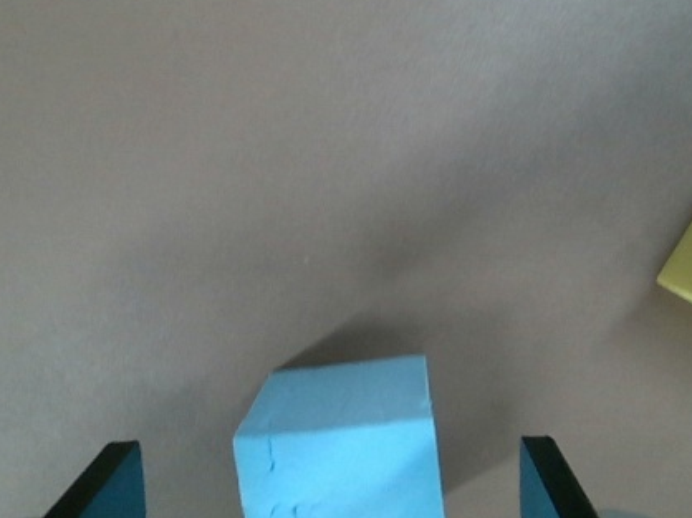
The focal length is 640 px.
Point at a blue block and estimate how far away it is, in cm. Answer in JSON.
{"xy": [335, 441], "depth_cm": 19.8}
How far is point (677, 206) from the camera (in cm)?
24.0
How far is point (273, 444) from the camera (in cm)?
19.9
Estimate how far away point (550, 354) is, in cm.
24.6
